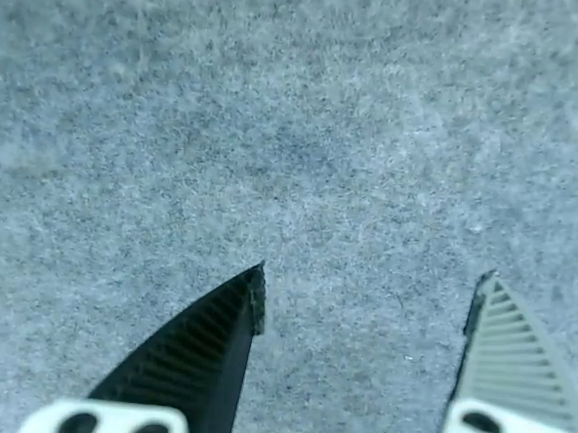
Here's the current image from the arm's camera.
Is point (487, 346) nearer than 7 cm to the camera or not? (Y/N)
N
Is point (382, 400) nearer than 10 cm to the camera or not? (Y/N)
N
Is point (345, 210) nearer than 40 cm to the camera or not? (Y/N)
Y
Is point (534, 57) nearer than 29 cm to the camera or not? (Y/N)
Y
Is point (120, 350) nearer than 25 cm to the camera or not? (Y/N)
Y
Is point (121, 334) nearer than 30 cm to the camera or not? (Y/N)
Y
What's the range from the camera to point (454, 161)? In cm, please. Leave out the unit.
14.6
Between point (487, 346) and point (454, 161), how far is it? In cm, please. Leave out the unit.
7.0
